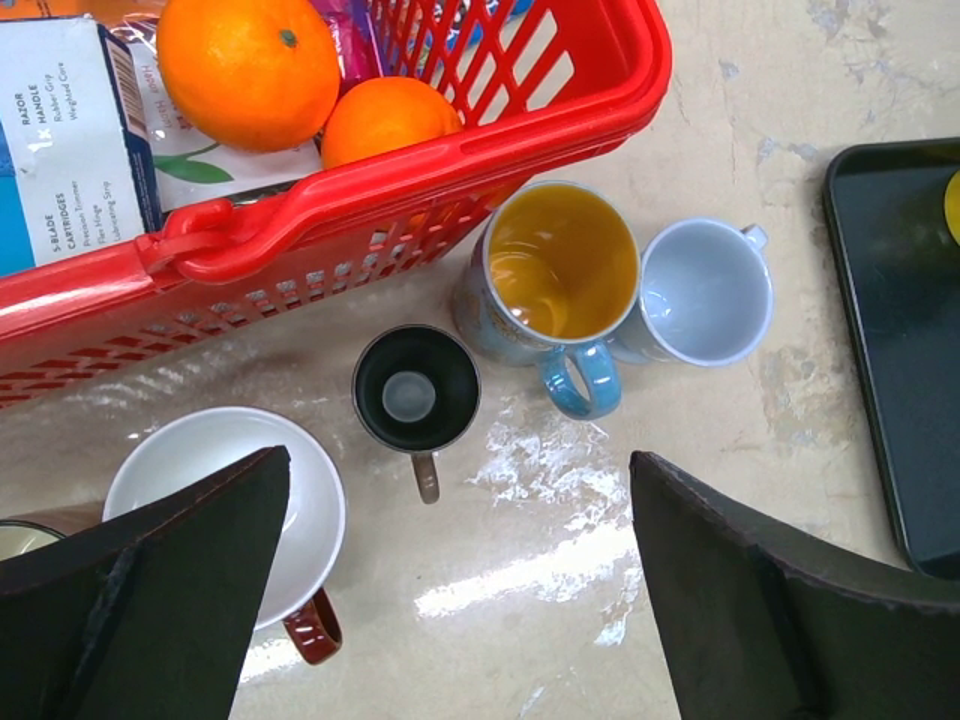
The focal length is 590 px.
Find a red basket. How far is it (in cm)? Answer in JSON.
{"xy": [618, 51], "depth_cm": 18.0}
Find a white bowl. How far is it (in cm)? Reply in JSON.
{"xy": [204, 441], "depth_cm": 30.9}
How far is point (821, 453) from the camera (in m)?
0.444
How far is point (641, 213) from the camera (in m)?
0.434
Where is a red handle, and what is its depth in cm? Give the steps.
Pixel: (311, 626)
Edge pixels: (303, 607), (331, 654)
Apparent size = sqrt((331 - 303)^2 + (654 - 607)^2) = 55 px
Physical size: about 2.9 cm
Distance = focal length * physical size / apparent size = 590 * 2.9 / 55 = 31.1 cm
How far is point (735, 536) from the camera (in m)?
0.089
